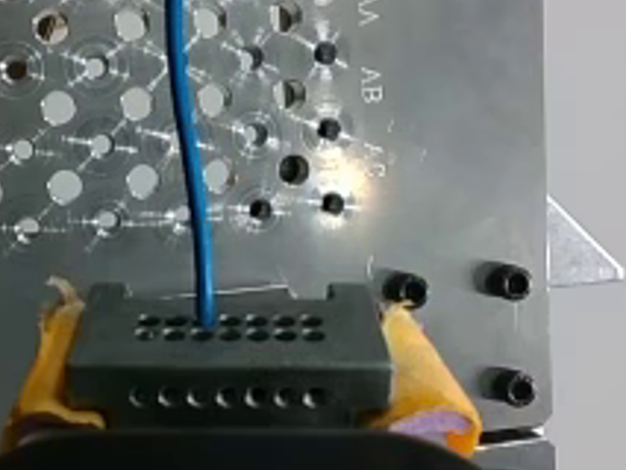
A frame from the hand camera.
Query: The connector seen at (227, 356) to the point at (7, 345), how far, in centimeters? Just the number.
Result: 13.7
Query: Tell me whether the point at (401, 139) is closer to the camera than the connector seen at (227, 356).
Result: Nope
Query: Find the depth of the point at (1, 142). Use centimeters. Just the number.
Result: 21.4
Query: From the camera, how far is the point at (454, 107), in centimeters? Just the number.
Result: 24.6
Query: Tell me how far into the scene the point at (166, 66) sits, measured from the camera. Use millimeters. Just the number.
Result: 221
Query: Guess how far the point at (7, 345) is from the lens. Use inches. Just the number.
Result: 8.6
